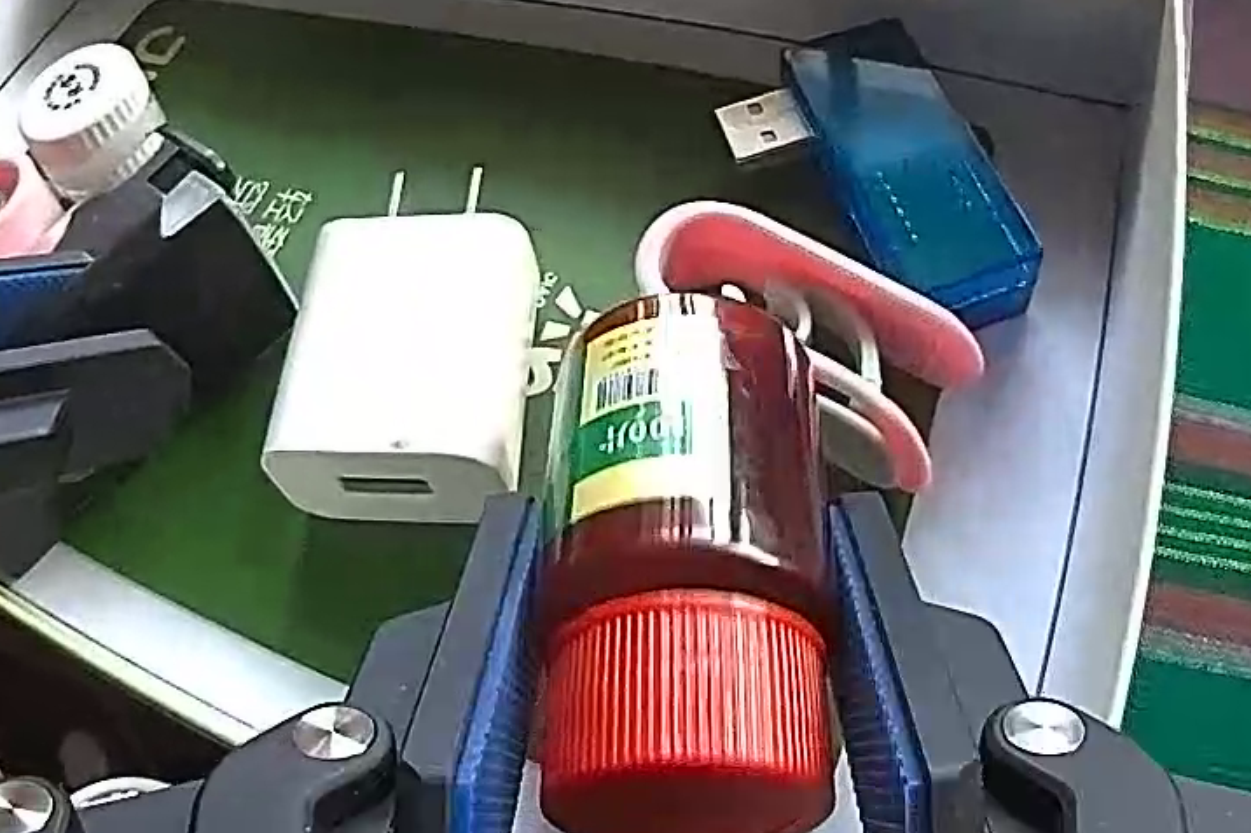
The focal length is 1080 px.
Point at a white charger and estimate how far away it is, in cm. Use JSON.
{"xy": [413, 334], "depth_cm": 14.0}
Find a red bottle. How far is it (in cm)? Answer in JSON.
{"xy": [684, 610], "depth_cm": 9.4}
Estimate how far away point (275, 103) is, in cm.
19.9
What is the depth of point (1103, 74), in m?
0.171
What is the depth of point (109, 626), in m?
0.138
